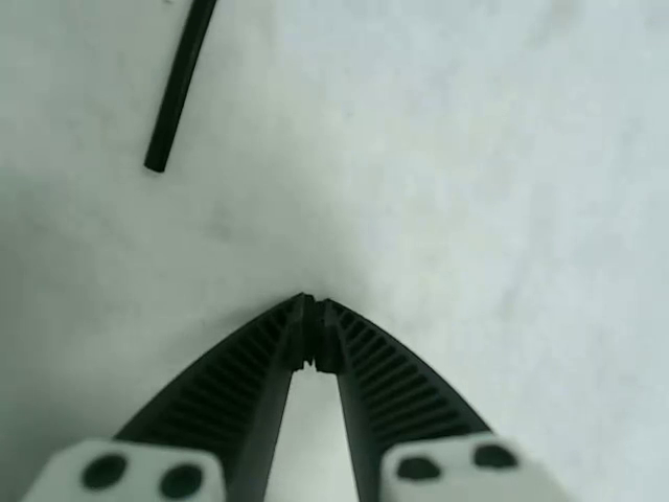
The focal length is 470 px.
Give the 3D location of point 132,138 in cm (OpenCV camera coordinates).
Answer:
(-5.4, -2.9, 12.0)

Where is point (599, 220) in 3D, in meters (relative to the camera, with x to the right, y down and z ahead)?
(0.083, -0.010, 0.155)

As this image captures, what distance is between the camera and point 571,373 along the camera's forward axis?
172 mm

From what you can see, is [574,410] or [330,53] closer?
[330,53]

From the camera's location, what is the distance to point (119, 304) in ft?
0.44

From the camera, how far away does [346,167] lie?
0.13 metres

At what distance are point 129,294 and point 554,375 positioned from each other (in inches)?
5.72

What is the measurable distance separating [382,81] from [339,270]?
0.06 meters

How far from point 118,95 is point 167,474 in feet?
0.29

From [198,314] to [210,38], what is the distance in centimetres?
7.4

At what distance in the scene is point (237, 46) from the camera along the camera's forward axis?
11.9cm

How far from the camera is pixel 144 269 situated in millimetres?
131

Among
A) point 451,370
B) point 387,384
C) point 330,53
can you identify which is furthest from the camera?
point 451,370

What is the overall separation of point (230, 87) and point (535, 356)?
5.23 inches

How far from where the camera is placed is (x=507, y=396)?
170 millimetres

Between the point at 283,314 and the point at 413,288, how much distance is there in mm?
47

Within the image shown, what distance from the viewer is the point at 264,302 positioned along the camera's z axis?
140 millimetres

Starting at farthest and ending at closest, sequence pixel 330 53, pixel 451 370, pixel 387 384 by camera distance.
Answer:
pixel 451 370, pixel 330 53, pixel 387 384

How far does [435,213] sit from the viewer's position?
0.470ft

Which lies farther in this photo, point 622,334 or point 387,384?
point 622,334

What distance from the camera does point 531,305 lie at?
16.0cm

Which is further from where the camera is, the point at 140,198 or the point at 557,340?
the point at 557,340

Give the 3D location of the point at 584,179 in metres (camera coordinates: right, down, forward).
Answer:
(0.076, -0.023, 0.149)
